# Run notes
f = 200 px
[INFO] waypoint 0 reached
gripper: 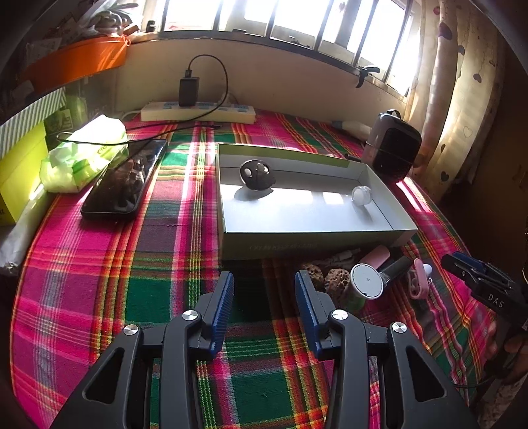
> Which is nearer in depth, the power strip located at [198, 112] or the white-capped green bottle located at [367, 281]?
the white-capped green bottle
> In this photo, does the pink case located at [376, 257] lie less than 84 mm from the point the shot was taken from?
no
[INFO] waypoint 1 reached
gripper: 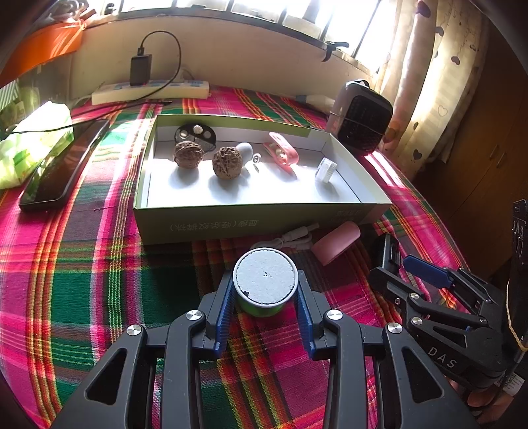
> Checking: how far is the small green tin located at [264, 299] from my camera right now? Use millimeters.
94 mm
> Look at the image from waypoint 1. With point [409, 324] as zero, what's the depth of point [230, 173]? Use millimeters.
93 mm
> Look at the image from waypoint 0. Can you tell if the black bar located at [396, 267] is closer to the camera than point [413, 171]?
yes
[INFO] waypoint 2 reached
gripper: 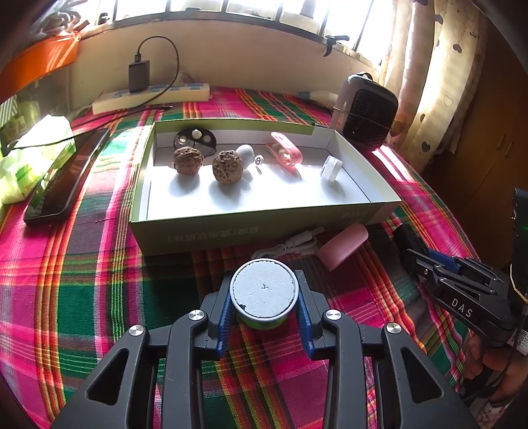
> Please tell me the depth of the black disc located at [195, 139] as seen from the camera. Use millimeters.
193 mm
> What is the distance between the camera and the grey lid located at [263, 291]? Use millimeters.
96 mm
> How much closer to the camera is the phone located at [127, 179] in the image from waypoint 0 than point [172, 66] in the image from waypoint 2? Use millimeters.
143 mm
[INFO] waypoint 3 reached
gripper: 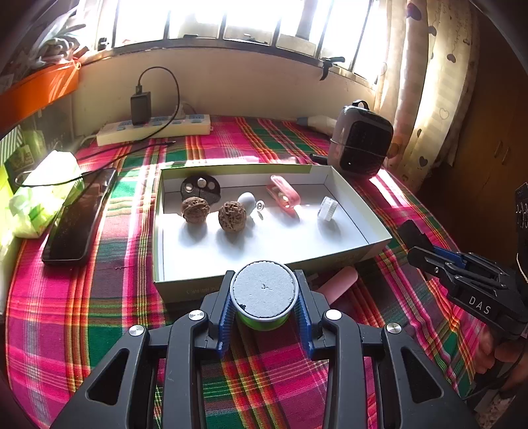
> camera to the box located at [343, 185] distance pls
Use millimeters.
271 mm
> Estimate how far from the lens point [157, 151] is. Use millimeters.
303 mm
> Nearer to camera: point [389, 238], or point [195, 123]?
point [389, 238]
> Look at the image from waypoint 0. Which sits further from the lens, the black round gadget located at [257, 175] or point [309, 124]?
point [309, 124]
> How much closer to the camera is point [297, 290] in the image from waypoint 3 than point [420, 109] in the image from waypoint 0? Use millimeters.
317 mm
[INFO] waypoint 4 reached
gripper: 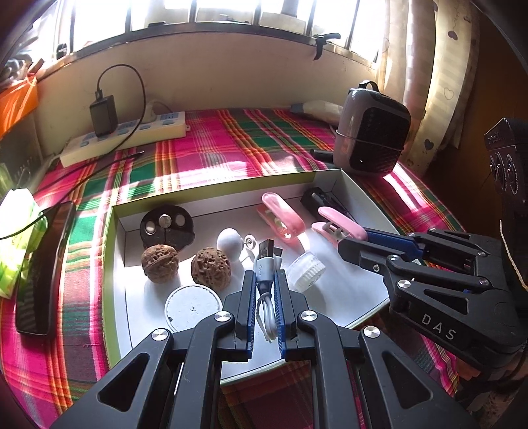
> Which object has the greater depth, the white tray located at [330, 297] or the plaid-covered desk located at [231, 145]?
the plaid-covered desk
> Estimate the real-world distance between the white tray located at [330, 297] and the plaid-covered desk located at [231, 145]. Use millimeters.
254 mm
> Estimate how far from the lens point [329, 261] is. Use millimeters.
176 mm
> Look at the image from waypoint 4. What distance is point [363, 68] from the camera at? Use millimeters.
427 mm
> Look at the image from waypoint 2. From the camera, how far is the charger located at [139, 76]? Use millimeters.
260 mm
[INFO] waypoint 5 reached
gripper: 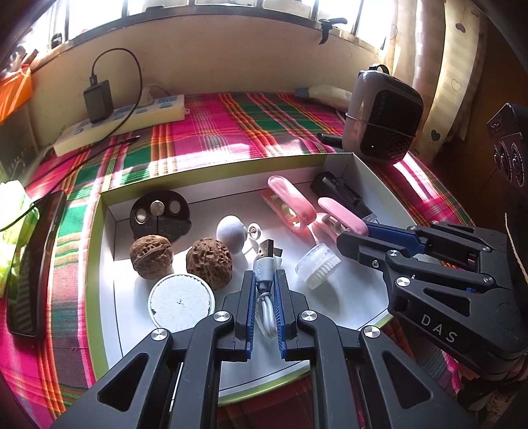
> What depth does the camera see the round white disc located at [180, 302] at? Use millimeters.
88 mm
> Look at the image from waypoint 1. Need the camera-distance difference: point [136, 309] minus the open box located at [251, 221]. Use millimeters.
-41 mm
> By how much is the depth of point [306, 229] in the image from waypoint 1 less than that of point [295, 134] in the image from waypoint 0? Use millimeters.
270 mm
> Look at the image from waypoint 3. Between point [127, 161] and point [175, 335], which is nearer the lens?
point [175, 335]
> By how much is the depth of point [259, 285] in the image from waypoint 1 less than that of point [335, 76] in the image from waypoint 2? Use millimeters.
381 mm
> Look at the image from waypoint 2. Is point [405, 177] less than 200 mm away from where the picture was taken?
no
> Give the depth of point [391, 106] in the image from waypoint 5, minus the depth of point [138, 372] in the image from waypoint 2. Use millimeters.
139 mm
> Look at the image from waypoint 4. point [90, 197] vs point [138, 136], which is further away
point [138, 136]
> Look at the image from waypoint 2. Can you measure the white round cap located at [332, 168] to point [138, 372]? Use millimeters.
233 mm
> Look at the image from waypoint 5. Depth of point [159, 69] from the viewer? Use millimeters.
279 mm
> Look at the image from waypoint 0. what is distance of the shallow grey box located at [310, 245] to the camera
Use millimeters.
173 mm
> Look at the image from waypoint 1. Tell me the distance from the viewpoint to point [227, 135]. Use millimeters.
229 mm
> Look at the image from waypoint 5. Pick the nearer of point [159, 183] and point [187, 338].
point [187, 338]
